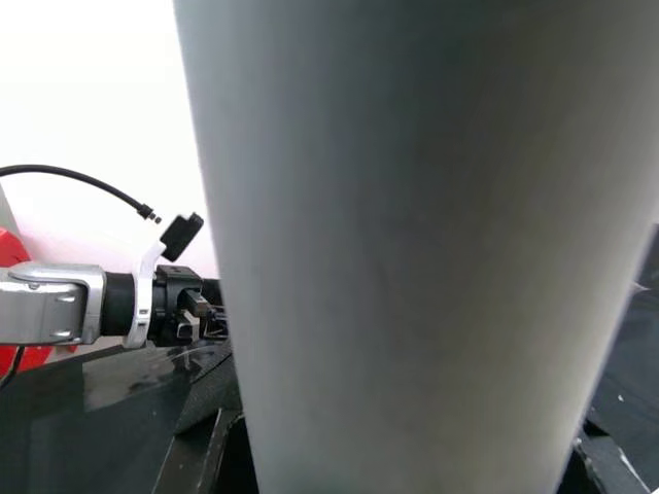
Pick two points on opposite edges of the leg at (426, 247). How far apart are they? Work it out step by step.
Actual size ~ 5.5 cm
Endpoints: (215, 247), (648, 247)
Size in pixels = 648 - 215 = 433 px
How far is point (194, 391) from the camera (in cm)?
7.6
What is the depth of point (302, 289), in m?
0.051
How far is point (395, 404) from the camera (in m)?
0.054
